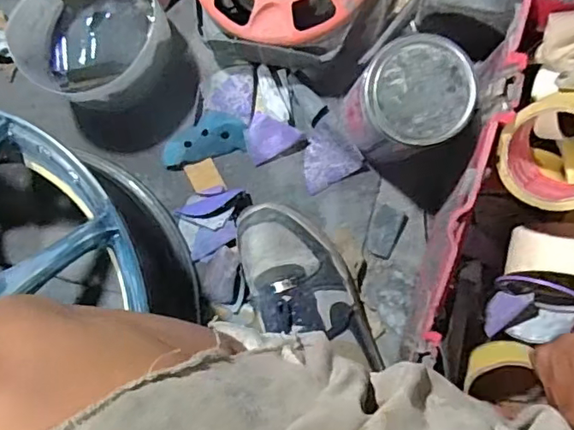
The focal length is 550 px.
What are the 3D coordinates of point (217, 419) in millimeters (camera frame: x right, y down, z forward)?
(-33, 97, 254)

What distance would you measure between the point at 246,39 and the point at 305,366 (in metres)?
0.37

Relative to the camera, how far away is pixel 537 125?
55.5 centimetres

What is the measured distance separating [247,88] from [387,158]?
18.2 cm

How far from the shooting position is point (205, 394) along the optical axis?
261 millimetres

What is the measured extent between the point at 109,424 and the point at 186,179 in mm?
454

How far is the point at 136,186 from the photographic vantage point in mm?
656

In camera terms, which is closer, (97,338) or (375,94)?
(97,338)

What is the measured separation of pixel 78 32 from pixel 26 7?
0.07 meters

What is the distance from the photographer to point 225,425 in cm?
25.4

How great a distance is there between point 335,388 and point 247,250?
30.3 centimetres

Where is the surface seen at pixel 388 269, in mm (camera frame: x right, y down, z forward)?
(117, 65, 661)

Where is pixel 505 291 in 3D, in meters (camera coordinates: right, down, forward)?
(0.231, 0.083, 0.618)

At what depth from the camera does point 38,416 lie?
0.22 meters

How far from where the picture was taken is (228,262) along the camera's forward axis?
2.094ft

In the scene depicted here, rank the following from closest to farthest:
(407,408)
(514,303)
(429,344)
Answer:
(407,408), (429,344), (514,303)

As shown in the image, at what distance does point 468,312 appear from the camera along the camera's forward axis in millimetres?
599

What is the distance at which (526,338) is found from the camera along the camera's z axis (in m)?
0.59

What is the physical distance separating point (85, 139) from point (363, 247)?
36.8cm

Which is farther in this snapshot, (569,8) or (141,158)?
(141,158)

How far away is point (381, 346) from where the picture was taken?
0.66m

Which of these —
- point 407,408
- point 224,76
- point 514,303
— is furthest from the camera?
point 224,76

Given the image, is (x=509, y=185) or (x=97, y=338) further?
(x=509, y=185)
